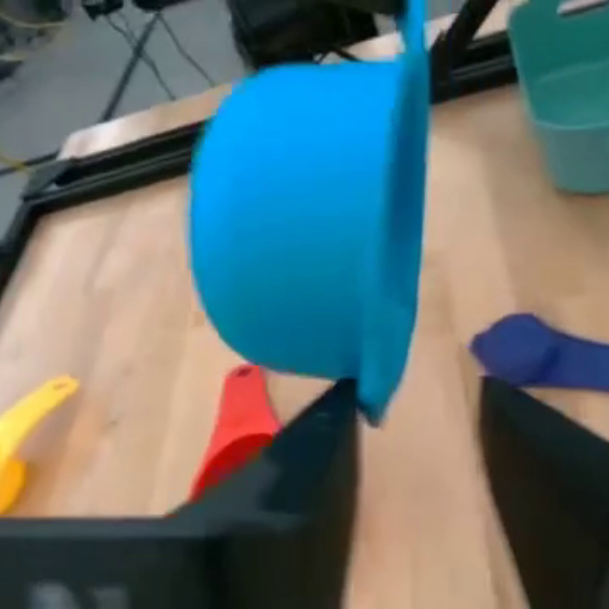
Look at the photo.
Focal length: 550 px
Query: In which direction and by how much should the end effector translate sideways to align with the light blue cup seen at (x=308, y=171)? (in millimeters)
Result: Left: 21 mm
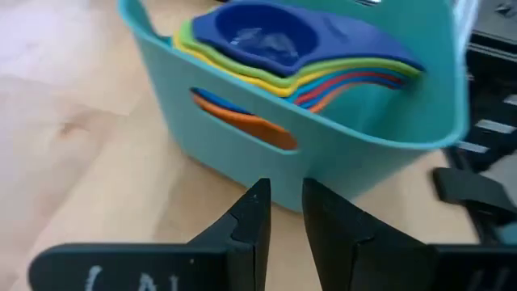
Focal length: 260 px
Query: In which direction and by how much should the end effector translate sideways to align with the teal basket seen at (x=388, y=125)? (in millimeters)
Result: Right: 61 mm
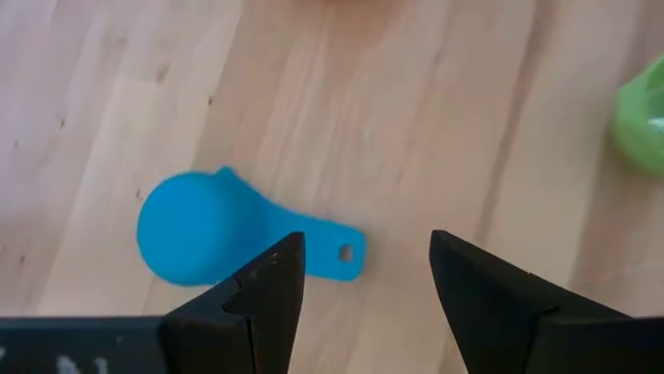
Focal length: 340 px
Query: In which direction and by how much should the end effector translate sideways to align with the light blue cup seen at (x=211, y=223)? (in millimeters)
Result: Left: 77 mm
